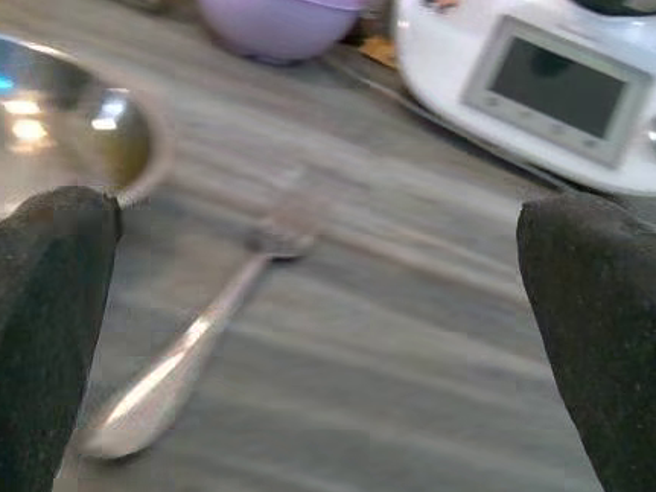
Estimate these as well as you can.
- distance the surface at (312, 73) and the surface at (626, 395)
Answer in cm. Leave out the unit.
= 47
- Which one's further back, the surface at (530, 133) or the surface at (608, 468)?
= surface at (530, 133)
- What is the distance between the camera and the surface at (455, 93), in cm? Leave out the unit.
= 47
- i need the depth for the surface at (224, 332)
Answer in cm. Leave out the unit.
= 22
